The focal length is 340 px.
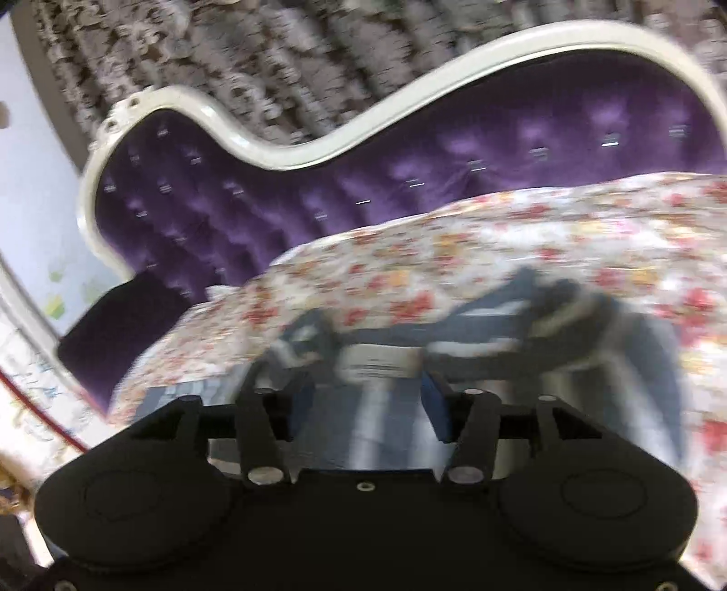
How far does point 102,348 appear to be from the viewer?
576 millimetres

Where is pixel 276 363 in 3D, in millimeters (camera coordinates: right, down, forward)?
(-94, 67, 341)

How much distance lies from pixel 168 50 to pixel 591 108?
0.779m

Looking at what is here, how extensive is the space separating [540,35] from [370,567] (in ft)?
1.523

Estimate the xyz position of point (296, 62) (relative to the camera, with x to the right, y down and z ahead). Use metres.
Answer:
(-0.110, -0.368, 0.428)

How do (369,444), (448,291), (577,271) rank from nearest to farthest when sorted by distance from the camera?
1. (369,444)
2. (577,271)
3. (448,291)

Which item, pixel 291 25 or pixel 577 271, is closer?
pixel 577 271

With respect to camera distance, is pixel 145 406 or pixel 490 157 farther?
pixel 145 406

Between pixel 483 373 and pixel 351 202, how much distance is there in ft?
1.281

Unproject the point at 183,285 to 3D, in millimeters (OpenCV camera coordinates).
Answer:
(-423, -32, 704)

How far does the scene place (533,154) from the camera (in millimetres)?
344

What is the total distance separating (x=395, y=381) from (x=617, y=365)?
15.2 centimetres

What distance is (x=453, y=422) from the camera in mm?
95

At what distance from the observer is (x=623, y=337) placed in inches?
6.59

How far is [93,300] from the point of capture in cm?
72.0

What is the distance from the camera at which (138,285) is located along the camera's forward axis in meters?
0.662

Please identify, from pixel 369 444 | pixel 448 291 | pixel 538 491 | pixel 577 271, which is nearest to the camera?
pixel 538 491

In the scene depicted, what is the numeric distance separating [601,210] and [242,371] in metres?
0.407

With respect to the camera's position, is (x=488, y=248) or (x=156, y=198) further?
(x=156, y=198)

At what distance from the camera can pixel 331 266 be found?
485mm

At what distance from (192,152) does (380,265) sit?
0.489 meters

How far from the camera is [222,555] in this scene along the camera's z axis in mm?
36

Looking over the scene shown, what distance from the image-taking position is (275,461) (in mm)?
61
